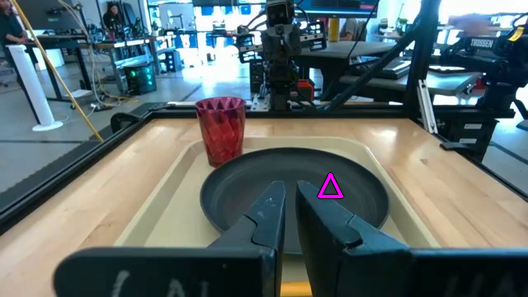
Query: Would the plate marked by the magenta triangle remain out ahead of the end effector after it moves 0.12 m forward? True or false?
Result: true
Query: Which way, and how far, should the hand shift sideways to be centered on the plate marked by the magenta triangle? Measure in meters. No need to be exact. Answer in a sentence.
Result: The lateral shift required before the jaws line up with the plate marked by the magenta triangle is 0.09 m right.
